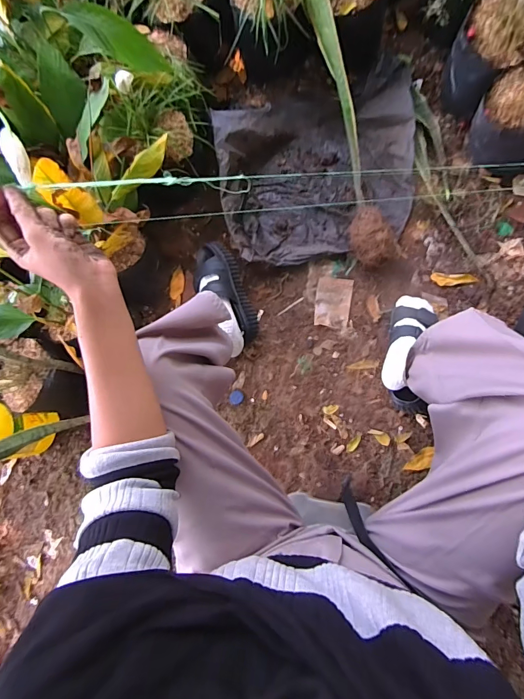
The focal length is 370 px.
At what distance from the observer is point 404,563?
17.57 inches

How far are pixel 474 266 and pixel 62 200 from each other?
785 mm

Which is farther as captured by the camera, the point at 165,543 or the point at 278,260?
the point at 278,260

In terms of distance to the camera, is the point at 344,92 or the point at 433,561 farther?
the point at 344,92

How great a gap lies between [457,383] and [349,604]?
29.5 cm

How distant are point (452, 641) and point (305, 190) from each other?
822 mm

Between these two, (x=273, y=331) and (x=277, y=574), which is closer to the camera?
(x=277, y=574)

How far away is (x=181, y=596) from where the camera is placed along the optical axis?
0.252 metres

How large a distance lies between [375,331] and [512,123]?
0.436 meters

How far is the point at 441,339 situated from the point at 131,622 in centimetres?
51.9

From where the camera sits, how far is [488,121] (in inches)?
26.51

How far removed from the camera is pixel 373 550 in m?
0.478

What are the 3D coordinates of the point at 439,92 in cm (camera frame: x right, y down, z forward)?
(38.1, -55.1, 79.4)

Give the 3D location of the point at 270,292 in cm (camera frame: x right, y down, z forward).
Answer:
(2.0, -13.0, 85.9)

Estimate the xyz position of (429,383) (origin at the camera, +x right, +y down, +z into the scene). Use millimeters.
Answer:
(239, 48, 532)

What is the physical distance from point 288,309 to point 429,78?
57.6cm

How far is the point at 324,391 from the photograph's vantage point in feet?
2.550

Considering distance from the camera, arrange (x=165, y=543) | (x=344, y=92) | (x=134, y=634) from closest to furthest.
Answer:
(x=134, y=634) < (x=165, y=543) < (x=344, y=92)

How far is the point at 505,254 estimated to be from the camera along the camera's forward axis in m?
0.758

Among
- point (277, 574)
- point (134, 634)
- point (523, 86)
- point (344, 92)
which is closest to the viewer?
point (134, 634)

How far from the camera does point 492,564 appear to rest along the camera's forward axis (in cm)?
38.3

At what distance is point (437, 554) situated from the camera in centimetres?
41.4

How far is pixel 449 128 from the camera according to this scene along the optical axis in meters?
0.804
